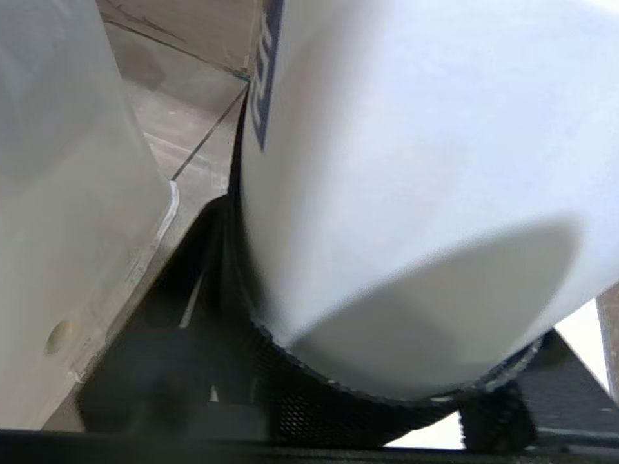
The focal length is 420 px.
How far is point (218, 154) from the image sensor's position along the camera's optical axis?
0.308 metres

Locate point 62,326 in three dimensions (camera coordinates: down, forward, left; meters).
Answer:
(0.043, 0.183, 0.112)

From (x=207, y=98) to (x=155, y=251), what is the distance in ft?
0.504

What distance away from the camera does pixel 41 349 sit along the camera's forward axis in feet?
0.564

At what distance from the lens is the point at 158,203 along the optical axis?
0.246 metres

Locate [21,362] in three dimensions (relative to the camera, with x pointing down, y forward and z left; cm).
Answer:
(5.3, 16.2, 11.7)

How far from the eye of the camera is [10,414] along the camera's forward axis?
16.5 cm

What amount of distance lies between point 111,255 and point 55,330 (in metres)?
0.045

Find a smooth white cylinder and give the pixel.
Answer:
[426, 162]

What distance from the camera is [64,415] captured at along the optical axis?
0.200 m

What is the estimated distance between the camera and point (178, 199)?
27.0cm

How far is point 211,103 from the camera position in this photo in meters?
0.338

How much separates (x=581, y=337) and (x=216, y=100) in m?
0.324

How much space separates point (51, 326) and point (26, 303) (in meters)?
0.024

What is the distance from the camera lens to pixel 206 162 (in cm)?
29.8
